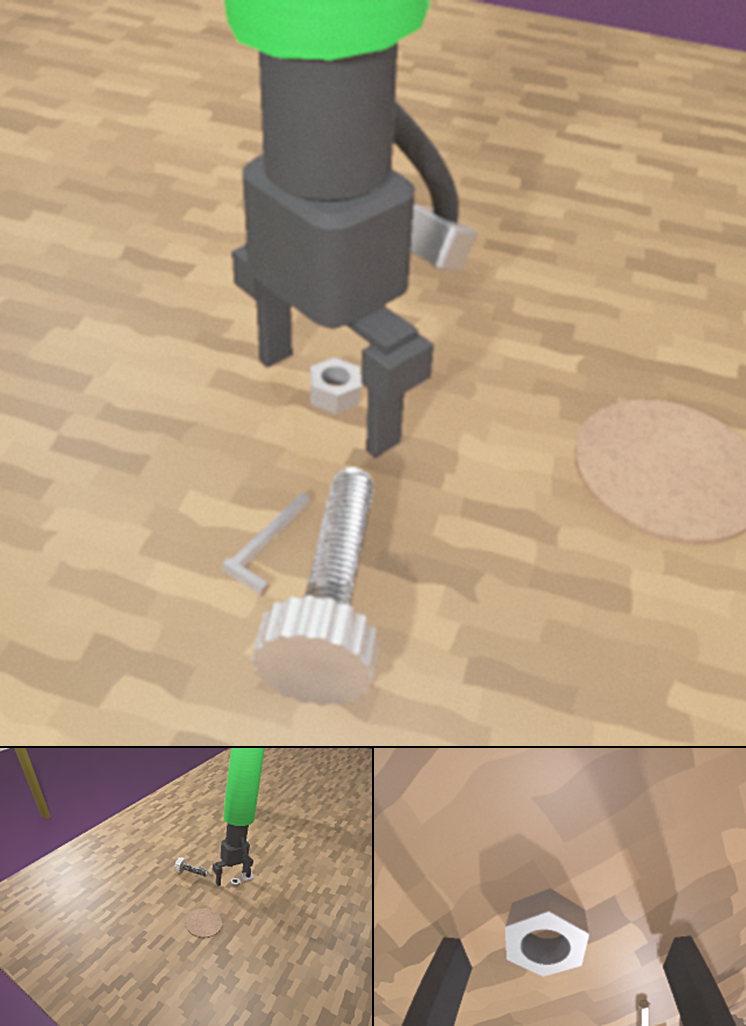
closest to cam between the nut at pixel 543,949 and the hex key at pixel 643,1024? Return JSON.
=> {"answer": "nut"}
what is distance of the point at 682,821 to the camera
I need it in meters. Return JSON.
=> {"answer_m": 0.065}
Estimate the camera's range to the point at 625,987. I need it in meters. Return JSON.
=> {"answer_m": 0.107}
does the point at 388,866 sit further than 0.04 metres away from the lens
Return JSON.
=> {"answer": true}
How far back from the lens is the point at 719,765? I need it in meters. Return JSON.
=> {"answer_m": 0.055}
Is the point at 429,837 out past 0.04 metres from the camera? Return JSON.
=> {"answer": true}
